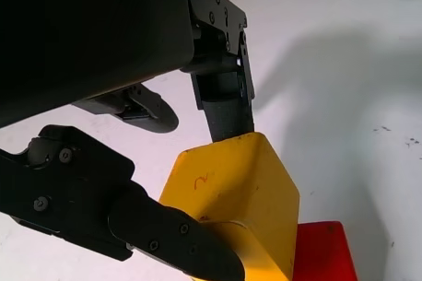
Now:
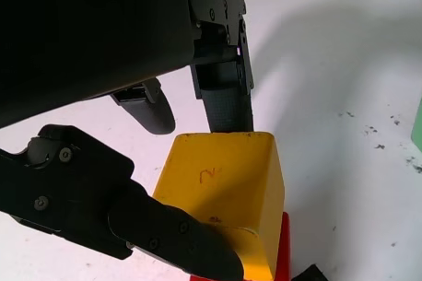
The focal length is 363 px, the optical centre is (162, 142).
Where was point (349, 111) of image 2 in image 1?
[384, 125]
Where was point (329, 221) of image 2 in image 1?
[385, 237]
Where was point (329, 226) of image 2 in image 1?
[386, 242]
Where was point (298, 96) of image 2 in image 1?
[328, 116]
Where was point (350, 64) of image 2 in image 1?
[377, 82]
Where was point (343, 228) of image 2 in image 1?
[402, 243]
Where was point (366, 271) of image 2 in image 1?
out of view
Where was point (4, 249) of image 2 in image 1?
out of view
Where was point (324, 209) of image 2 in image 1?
[377, 225]
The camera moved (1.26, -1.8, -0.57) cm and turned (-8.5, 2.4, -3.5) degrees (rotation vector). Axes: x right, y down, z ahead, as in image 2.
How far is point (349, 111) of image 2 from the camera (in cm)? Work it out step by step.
Same point in image 1: (384, 125)
Lens distortion: small
Without the rotation = (384, 125) rotated by (8.5, -2.4, 3.5) degrees = (369, 85)
Shift in y = 85 - 111 = -26 px
Pixels from centre = 85 - 142 = -57 px
Depth = (focal length · move down - pixels from centre · move ahead) / shift = (363 · (-1.8) - (-57) · (-0.57)) / (-26) = (-653.4 - 32.49) / (-26) = -685.89 / (-26) = 26.4 cm
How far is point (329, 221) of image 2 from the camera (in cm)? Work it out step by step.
Same point in image 1: (385, 237)
Lens distortion: small
Without the rotation = (385, 237) rotated by (8.5, -2.4, 3.5) degrees = (354, 192)
Shift in y = 192 - 221 = -29 px
Pixels from centre = 192 - 142 = 50 px
Depth = (focal length · move down - pixels from centre · move ahead) / shift = (363 · (-1.8) - 50 · (-0.57)) / (-29) = (-653.4 - (-28.5)) / (-29) = -624.9 / (-29) = 21.5 cm
